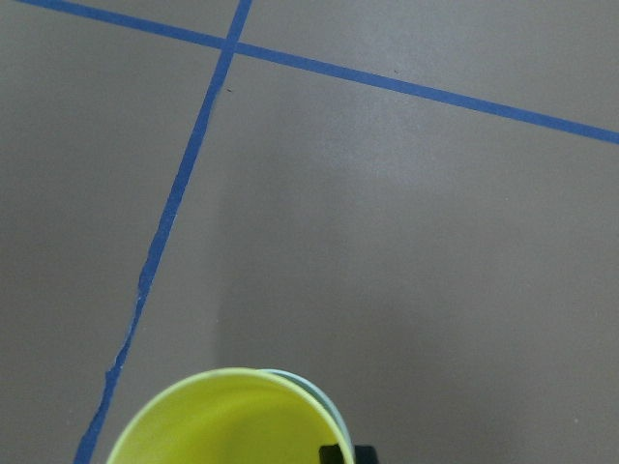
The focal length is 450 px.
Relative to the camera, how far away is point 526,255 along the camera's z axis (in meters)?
0.32

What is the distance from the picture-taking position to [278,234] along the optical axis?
12.65 inches

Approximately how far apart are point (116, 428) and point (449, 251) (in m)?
0.25

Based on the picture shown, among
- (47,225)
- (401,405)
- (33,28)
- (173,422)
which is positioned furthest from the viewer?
(33,28)

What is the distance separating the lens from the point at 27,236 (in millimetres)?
314

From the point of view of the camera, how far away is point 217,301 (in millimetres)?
308

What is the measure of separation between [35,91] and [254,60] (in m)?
0.17

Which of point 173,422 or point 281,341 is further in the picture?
point 281,341

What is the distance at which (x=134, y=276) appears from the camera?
12.19 inches

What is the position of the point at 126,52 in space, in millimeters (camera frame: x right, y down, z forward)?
(-144, -141, 354)

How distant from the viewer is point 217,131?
33.9cm

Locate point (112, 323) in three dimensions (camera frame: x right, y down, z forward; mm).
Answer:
(-131, 62, 301)

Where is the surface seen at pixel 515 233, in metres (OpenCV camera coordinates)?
(0.152, 0.002, 0.328)

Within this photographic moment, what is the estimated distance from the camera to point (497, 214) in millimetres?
332

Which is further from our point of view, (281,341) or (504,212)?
(504,212)

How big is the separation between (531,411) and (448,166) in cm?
17.9

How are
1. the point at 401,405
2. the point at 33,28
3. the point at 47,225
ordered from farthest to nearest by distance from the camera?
the point at 33,28 > the point at 47,225 > the point at 401,405

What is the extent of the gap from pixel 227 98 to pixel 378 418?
0.839 feet

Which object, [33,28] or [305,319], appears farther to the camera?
[33,28]

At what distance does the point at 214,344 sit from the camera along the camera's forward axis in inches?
11.83

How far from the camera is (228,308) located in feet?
1.01

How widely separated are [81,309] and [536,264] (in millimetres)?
320

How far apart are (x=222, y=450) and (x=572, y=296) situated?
25.8 cm
